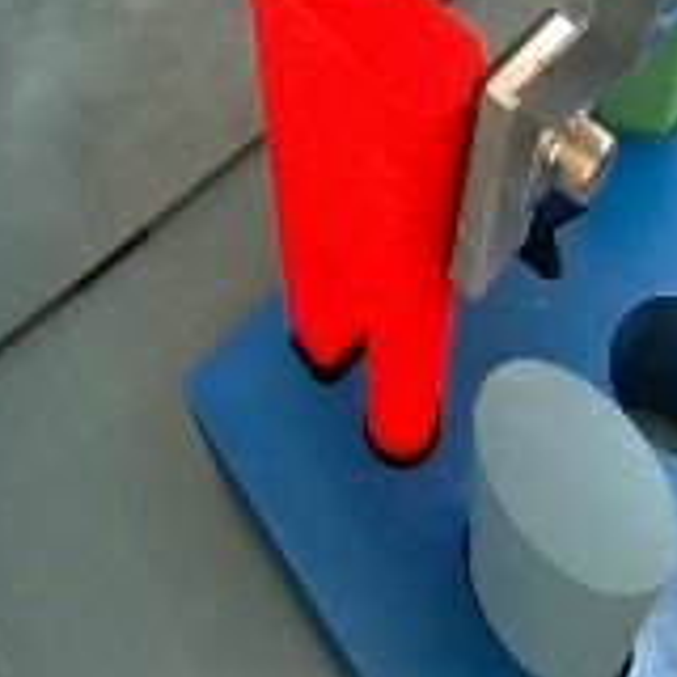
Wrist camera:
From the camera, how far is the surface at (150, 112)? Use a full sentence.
The estimated depth of the surface at (150, 112) from the camera is 308 millimeters.
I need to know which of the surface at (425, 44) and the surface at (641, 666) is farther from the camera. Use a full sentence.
Comparing how far the surface at (425, 44) and the surface at (641, 666) are from the camera, the farther is the surface at (641, 666).
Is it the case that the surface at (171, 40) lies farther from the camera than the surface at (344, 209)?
yes
